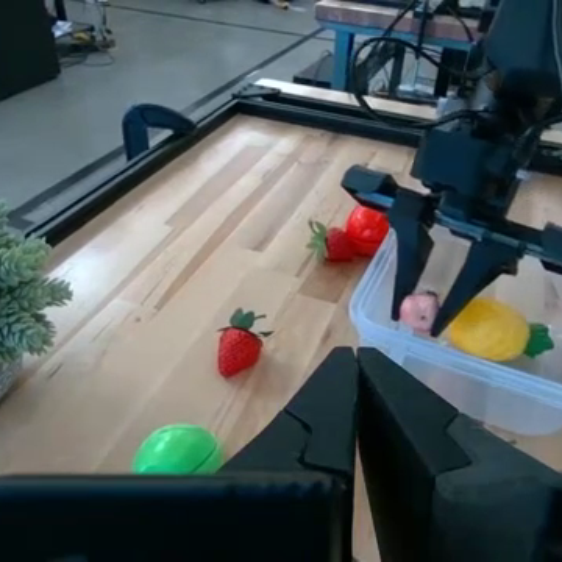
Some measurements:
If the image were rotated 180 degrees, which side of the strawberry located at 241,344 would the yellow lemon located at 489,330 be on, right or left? Left.
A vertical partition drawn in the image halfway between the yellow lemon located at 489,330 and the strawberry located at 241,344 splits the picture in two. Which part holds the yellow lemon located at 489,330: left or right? Right.
